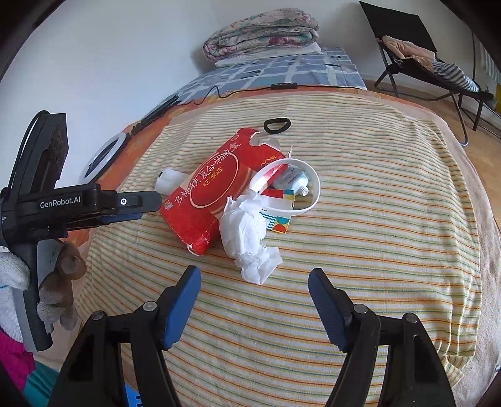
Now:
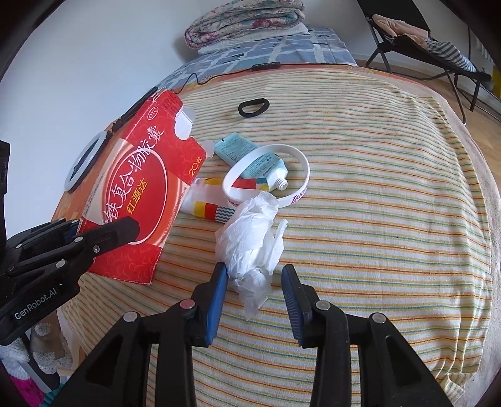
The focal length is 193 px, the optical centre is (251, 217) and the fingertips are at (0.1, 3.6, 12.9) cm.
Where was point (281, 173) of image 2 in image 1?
[303, 182]
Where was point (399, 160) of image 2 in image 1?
[398, 176]
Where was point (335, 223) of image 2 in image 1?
[345, 223]
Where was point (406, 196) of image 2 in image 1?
[403, 205]
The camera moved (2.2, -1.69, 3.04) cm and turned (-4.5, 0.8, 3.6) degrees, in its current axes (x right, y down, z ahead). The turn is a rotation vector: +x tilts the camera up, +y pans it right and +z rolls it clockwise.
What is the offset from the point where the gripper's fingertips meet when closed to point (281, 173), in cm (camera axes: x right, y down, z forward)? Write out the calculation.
Match in image 1: (303, 182)
Lens distortion: too large to triangulate
Depth by eye ≈ 14.9 cm
Right of the camera = (x − centre x) × depth / focal length = (281 − 251) × 14.9 / 193 = 2.3 cm
Down from the camera = (y − centre y) × depth / focal length = (173 − 217) × 14.9 / 193 = -3.4 cm
Offset = (right, down, depth) − fingertips = (2.3, -3.4, 14.9) − (0.1, 3.6, 12.9) = (2.2, -7.0, 2.0) cm
Would the fingertips close on that exact spot? no
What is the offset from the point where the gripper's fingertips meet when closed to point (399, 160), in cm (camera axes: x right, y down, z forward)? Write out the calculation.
Match in image 1: (398, 176)
Lens distortion: too large to triangulate
Depth by eye ≈ 13.8 cm
Right of the camera ≈ 14.0 cm
Down from the camera ≈ -5.4 cm
Offset = (right, down, depth) − fingertips = (14.0, -5.4, 13.8) − (0.1, 3.6, 12.9) = (13.9, -9.0, 0.9) cm
Would the fingertips close on that exact spot? no
